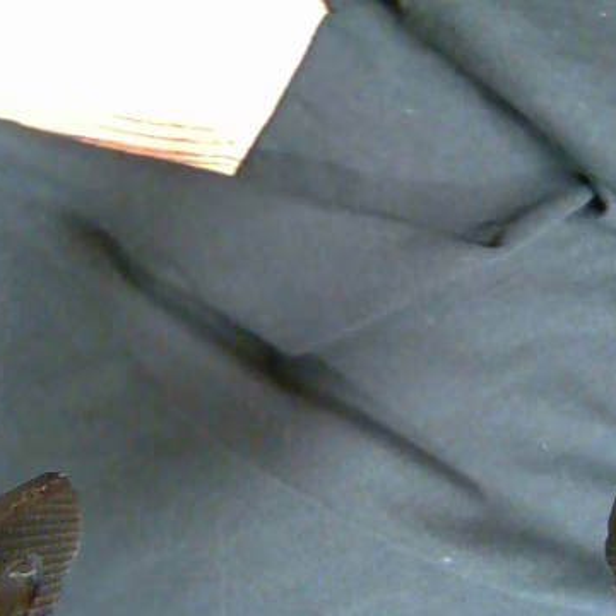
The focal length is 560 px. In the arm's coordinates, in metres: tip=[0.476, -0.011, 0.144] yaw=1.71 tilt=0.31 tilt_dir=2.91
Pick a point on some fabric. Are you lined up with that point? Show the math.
Fabric: at (519, 300)
Going straight down, the gripper lands at: (305, 330)
Error right in the picture ≈ 0.097 m
Error up in the picture ≈ 0.012 m
Picture right, in the arm's axes = (cos(yaw), sin(yaw)) = (cos(1.71), sin(1.71)) = (-0.139, 0.990)
Picture up, in the arm's axes = (-sin(yaw), cos(yaw)) = (-0.990, -0.139)
Move = error right × picture right + error up × picture up = 0.097 × (-0.139, 0.990) + 0.012 × (-0.990, -0.139) = (-0.025, 0.094) m
Goal = tip + move = (0.476, -0.011) + (-0.025, 0.094) = (0.451, 0.083) m
Distance to move = √((-0.025)² + 0.094²) = 0.097 m
Lined up (within 0.02 m)? 0.097 ≥ 0.02, so no
